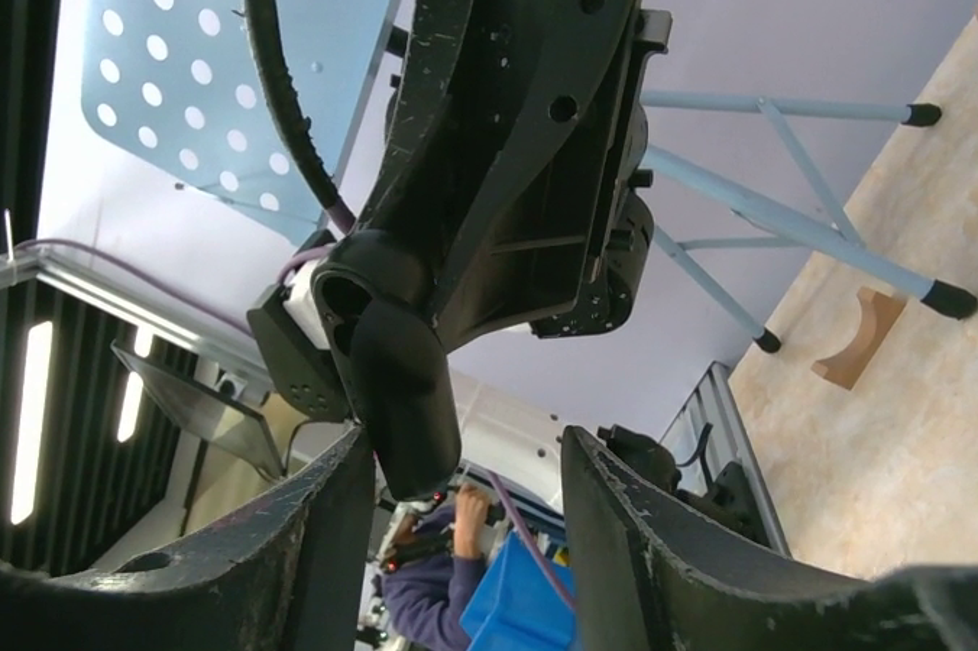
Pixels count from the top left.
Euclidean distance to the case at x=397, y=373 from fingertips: 2.6cm
